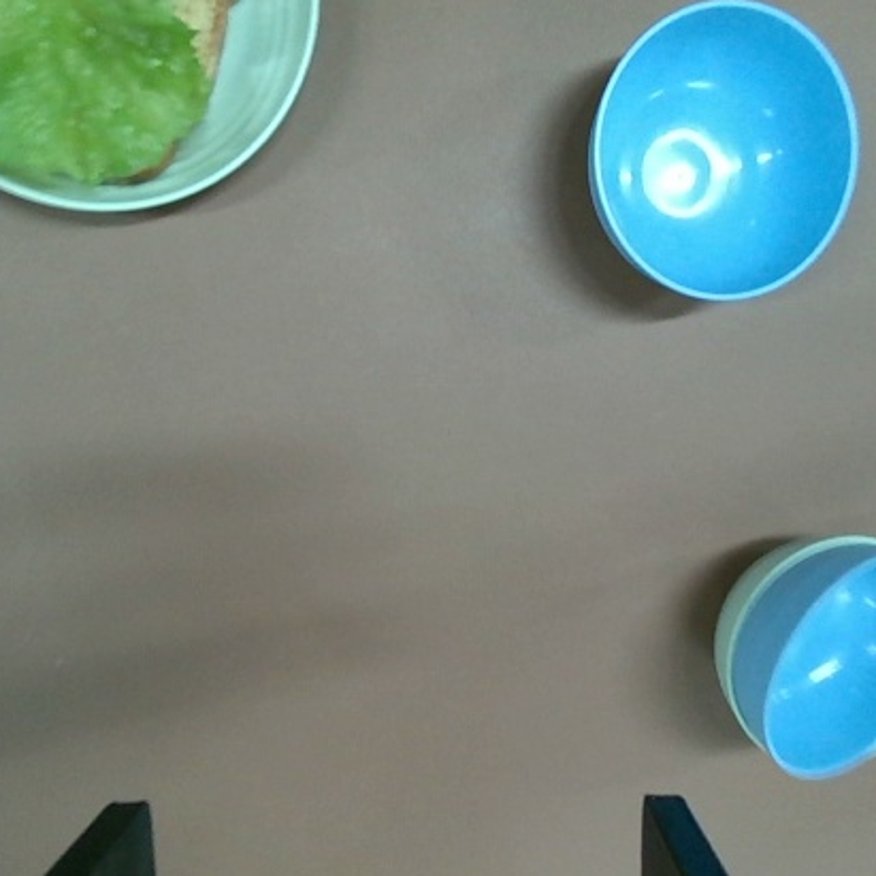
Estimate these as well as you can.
Q1. Is the green bowl at (x=727, y=651) to the gripper's left or to its right?
A1. right

Q2. How far should you strafe to line up with the blue bowl at (x=855, y=666)?
A2. right: 24.5 cm

Q3. How far ahead, along the approach direction, is the green bowl at (x=727, y=651) from the gripper fingers?
A3. 28.1 cm

Q4. Quick check: fingertips to the blue bowl at (x=855, y=666), along the approach axis, how far?
A4. 31.3 cm

